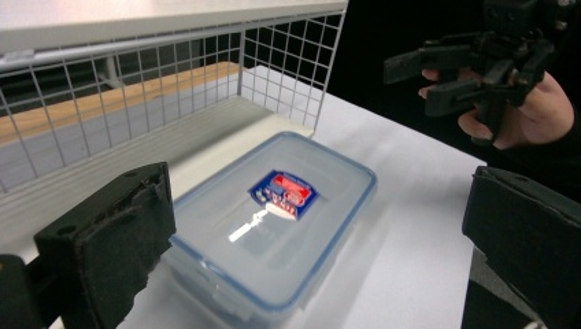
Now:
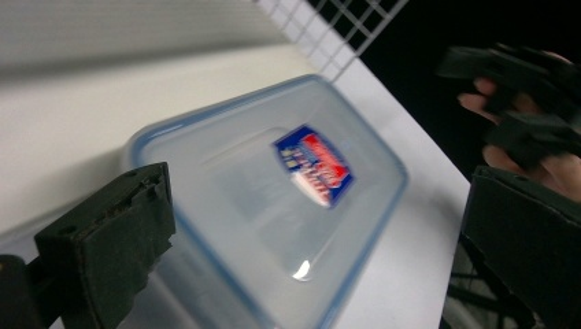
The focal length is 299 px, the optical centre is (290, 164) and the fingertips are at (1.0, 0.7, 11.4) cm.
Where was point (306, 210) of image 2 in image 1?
[280, 226]
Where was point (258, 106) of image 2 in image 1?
[236, 170]
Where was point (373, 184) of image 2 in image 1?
[338, 193]
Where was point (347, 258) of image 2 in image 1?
[317, 249]
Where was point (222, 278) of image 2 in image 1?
[225, 280]
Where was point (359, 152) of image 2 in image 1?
[323, 174]
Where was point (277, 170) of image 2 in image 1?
[256, 207]
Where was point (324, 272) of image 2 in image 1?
[297, 262]
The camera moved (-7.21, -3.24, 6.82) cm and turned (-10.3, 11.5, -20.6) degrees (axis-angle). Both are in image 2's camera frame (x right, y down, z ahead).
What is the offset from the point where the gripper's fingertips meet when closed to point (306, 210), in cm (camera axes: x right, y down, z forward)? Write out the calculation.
Match in image 1: (280, 226)
Lens distortion: small
Without the rotation = (280, 226) rotated by (10.3, -11.5, 20.6) degrees = (208, 155)
Parallax in x = 208 − 306 = -98 px
Pixels from centre = 208 − 290 = -82 px
Depth = (focal length × move right − pixels from centre × move ahead) / parallax = (299 × (-7.21) − (-82) × 6.82) / (-98) = (-2155.79 − (-559.24)) / (-98) = -1596.55 / (-98) = 16.3 cm
Right of the camera = (x − centre x) × depth / focal length = (306 − 290) × 16.3 / 299 = 0.9 cm
Down from the camera = (y − centre y) × depth / focal length = (210 − 164) × 16.3 / 299 = 2.5 cm
Offset = (right, down, depth) − fingertips = (0.9, 2.5, 16.3) − (1.0, 0.7, 11.4) = (-0.1, 1.8, 4.9) cm
If I closed now, would that point be between the fingertips? no
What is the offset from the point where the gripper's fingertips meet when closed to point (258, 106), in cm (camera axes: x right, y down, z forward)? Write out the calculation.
Match in image 1: (236, 170)
Lens distortion: small
Without the rotation = (236, 170) rotated by (10.3, -11.5, 20.6) degrees = (182, 83)
Parallax in x = 182 − 258 = -76 px
Pixels from centre = 182 − 290 = -108 px
Depth = (focal length × move right − pixels from centre × move ahead) / parallax = (299 × (-7.21) − (-108) × 6.82) / (-76) = (-2155.79 − (-736.56)) / (-76) = -1419.23 / (-76) = 18.7 cm
Right of the camera = (x − centre x) × depth / focal length = (258 − 290) × 18.7 / 299 = -2.0 cm
Down from the camera = (y − centre y) × depth / focal length = (106 − 164) × 18.7 / 299 = -3.6 cm
Offset = (right, down, depth) − fingertips = (-2.0, -3.6, 18.7) − (1.0, 0.7, 11.4) = (-3.0, -4.3, 7.3) cm
If I closed now, would that point be between the fingertips? no
